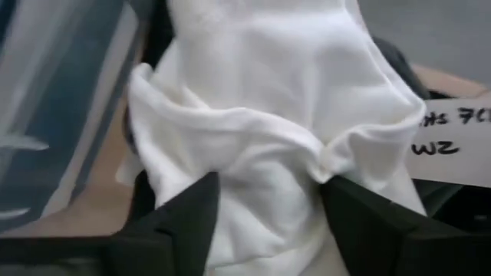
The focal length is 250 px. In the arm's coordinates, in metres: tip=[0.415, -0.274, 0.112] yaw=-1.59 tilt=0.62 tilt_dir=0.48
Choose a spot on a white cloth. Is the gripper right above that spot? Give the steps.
White cloth: pixel (261, 146)
Going straight down, the gripper lands at: (274, 181)
Offset right in the image: about -0.001 m
Offset up in the image: about 0.014 m
Image right, in the arm's axes = (cos(yaw), sin(yaw)) = (cos(-1.59), sin(-1.59)) = (-0.019, -1.000)
Image up, in the arm's axes = (-sin(yaw), cos(yaw)) = (1.000, -0.019)
Move = offset right * image right + offset up * image up = -0.001 * (-0.019, -1.000) + 0.014 * (1.000, -0.019) = (0.014, 0.001) m
Goal = tip + move = (0.415, -0.274) + (0.014, 0.001) = (0.429, -0.273) m
Length of the move = sqrt(0.014^2 + 0.001^2) = 0.014 m
Lined up (within 0.02 m)? 0.014 < 0.02, so yes
